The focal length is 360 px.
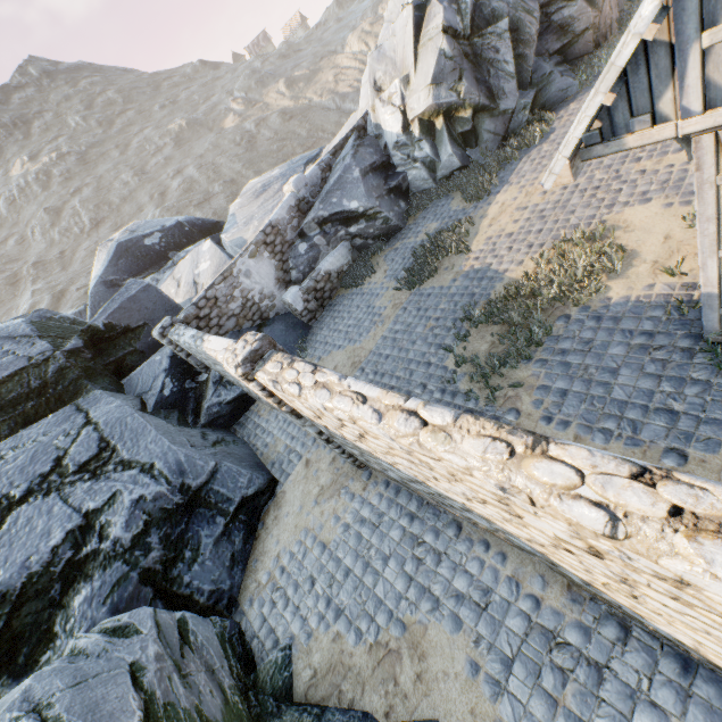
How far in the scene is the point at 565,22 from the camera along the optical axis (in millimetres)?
11459

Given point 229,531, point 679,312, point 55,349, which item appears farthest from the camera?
point 55,349

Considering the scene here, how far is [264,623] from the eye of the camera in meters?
6.09

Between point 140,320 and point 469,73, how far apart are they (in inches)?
503

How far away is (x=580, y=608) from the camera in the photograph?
3.91 m

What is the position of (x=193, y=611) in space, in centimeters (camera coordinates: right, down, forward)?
(-294, 441, 640)

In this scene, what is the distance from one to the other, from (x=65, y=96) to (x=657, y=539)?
11718 cm

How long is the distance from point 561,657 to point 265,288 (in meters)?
10.9

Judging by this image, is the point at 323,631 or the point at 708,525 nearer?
the point at 708,525

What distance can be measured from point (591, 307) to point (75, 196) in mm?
70540

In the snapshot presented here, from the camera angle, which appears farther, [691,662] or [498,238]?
[498,238]

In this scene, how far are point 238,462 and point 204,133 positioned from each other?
6487 centimetres

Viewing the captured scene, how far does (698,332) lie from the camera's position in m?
4.94

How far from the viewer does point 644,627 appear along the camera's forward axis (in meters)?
3.56

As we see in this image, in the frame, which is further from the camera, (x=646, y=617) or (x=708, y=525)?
(x=646, y=617)

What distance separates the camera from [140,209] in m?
45.7

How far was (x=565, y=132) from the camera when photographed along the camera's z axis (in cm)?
1024

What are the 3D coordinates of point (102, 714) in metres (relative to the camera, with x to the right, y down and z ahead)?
(-2.51, 3.44, 3.53)

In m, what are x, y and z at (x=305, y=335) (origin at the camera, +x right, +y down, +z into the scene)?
(-1.80, -0.80, 11.75)

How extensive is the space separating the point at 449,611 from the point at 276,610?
3116 mm

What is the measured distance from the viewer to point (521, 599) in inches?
168

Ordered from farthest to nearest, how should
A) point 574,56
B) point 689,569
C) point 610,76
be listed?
point 574,56, point 610,76, point 689,569

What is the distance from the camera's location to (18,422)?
9051mm
